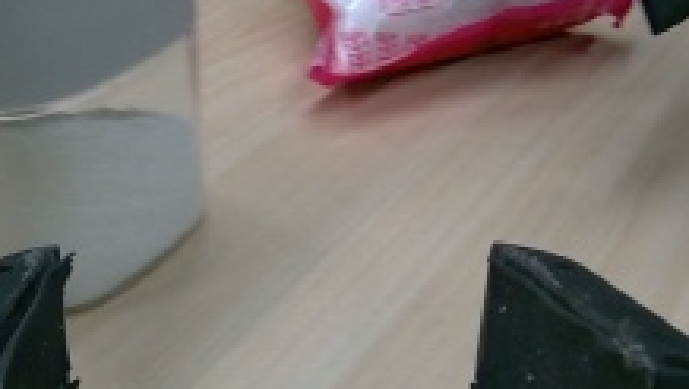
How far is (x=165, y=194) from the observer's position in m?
0.187

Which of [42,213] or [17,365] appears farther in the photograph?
[42,213]

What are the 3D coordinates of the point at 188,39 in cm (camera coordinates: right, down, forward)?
(-4.0, -3.9, 17.2)

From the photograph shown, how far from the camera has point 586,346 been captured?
8.0cm

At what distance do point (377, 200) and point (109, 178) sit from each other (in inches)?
3.85

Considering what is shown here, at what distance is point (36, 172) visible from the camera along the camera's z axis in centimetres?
15.2

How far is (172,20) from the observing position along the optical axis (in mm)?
160

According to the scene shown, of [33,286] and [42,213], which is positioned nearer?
[33,286]

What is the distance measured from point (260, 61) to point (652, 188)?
159 millimetres

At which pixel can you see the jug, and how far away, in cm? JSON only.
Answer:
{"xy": [26, 52], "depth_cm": 13.2}

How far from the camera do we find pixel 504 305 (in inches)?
3.83

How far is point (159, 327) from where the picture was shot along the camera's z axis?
7.13 inches

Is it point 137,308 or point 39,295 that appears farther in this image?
point 137,308

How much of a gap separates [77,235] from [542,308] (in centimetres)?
12.0

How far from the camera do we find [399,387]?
0.574 feet

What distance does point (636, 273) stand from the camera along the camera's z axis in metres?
0.217

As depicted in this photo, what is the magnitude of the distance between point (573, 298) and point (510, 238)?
0.140m

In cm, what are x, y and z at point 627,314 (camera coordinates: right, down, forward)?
(3.1, 1.4, 8.3)
